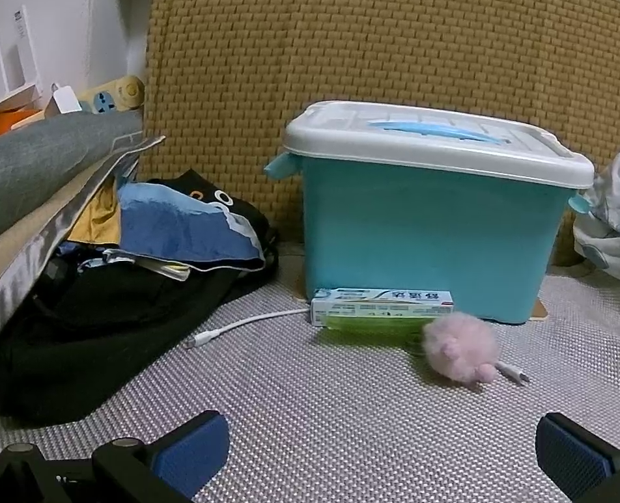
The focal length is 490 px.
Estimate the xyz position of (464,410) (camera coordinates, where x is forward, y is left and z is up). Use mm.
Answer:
(303, -103, -107)

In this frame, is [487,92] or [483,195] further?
[487,92]

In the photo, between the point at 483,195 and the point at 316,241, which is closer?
the point at 483,195

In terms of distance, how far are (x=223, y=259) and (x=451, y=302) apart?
210 millimetres

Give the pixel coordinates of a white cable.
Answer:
[210, 335]

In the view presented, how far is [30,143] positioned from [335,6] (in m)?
0.407

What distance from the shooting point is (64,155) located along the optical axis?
43.8 cm

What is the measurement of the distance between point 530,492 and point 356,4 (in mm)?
584

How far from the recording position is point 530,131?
0.472 meters

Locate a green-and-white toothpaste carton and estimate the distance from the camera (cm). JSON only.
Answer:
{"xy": [382, 308], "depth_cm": 40.4}

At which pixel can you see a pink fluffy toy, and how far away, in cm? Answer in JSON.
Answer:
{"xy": [458, 349], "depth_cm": 31.5}

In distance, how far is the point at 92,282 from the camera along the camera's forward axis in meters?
0.378

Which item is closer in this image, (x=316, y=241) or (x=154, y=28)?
(x=316, y=241)

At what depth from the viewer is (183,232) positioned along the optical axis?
463 mm

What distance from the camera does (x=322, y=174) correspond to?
395 millimetres

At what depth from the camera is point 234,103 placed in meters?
0.623

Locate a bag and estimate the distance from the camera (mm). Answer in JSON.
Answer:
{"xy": [128, 305], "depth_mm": 382}

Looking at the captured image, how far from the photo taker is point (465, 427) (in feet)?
0.934

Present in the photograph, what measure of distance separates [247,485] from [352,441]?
7.0cm

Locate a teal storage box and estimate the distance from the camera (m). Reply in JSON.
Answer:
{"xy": [431, 246], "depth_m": 0.407}

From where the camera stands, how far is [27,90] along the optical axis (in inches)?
23.56

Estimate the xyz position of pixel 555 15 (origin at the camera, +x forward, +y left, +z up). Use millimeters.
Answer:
(553, -321, 337)
